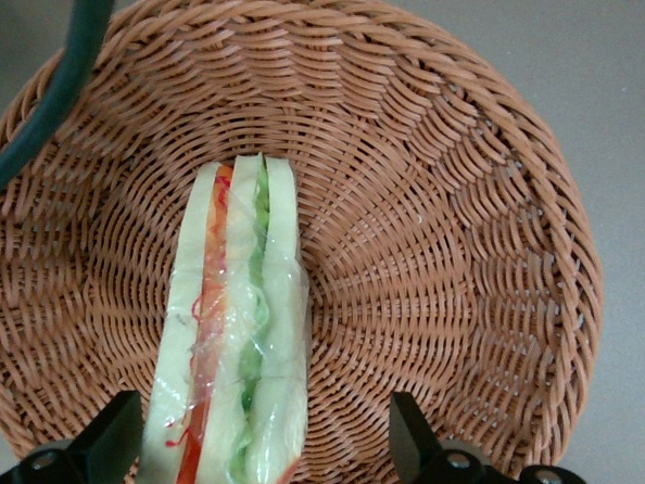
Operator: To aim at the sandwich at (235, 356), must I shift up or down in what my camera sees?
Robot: Up
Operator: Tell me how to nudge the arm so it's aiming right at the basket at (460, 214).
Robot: Right: 9.2 cm; up: 6.8 cm
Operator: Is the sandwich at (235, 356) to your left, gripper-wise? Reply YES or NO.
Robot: YES
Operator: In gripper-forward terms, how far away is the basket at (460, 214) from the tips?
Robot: 5.7 cm
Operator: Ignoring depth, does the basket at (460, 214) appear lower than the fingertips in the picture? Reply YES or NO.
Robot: NO
